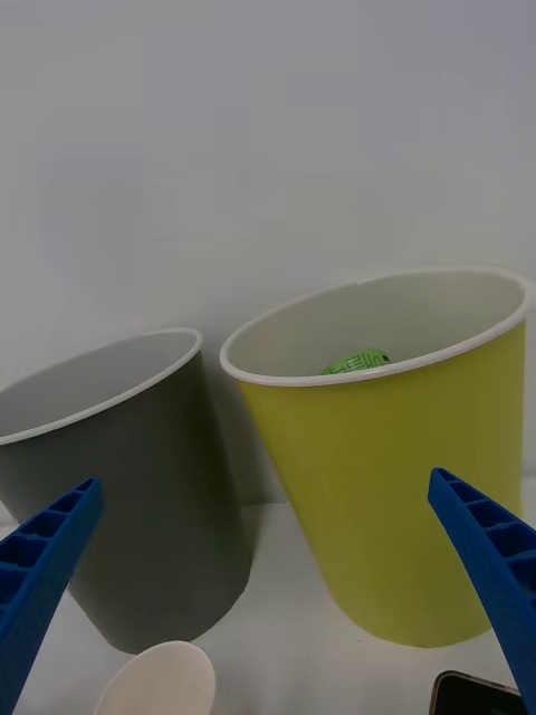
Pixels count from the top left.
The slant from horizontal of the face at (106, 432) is 80°.
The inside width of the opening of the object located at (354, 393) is 0.191m.
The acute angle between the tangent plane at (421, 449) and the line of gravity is 9°.
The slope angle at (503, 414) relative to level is 82°.
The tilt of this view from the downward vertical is 72°.
